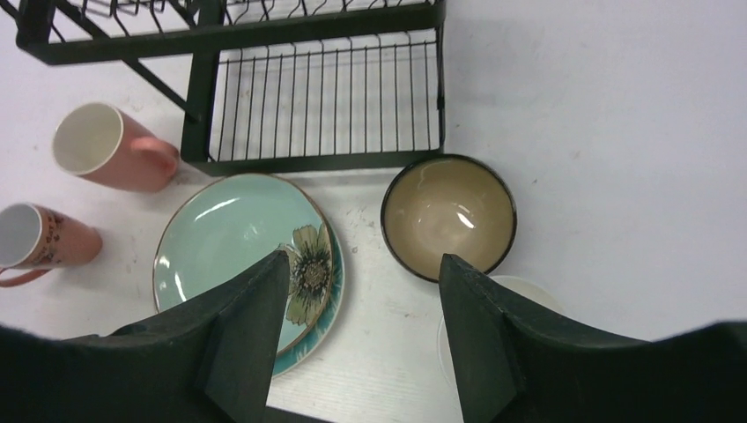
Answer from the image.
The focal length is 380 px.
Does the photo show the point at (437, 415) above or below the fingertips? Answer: Below.
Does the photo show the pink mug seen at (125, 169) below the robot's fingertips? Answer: No.
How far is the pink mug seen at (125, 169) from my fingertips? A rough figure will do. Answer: About 36 centimetres.
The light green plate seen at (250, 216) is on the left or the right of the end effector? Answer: Left.
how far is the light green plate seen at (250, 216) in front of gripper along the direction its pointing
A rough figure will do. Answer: About 19 centimetres.
